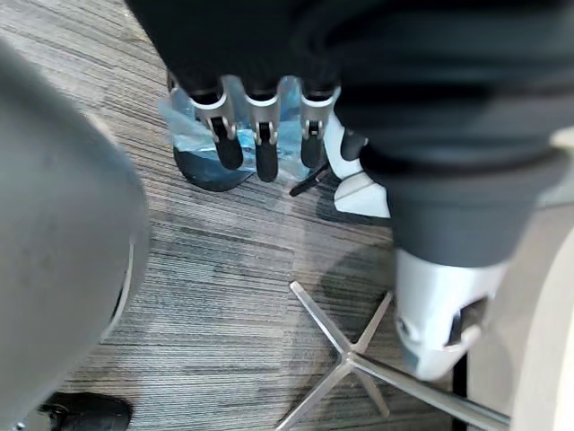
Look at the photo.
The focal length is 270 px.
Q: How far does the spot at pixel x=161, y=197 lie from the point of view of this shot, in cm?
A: 56.2 cm.
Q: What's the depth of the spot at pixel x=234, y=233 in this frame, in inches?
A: 24.6 in.
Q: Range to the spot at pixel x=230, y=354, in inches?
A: 23.1 in.
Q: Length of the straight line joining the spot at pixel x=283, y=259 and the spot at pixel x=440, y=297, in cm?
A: 61.5 cm.
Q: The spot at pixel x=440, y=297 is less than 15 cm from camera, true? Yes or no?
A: Yes.
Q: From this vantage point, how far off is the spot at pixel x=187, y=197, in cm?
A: 58.7 cm.
